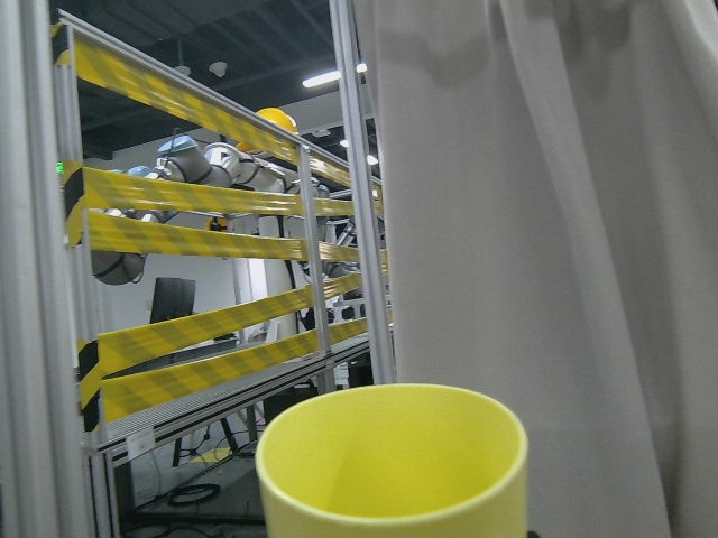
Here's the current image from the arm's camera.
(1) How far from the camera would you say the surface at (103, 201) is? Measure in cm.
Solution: The surface at (103, 201) sits about 117.4 cm away.
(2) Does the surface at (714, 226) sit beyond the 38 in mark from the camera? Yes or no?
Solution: no
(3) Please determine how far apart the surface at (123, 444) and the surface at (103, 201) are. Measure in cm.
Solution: Looks like 53.9 cm.
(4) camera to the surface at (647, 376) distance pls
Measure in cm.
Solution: Its depth is about 73.7 cm.
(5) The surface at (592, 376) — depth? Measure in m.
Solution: 0.718 m or so.
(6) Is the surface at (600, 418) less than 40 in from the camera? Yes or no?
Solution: yes
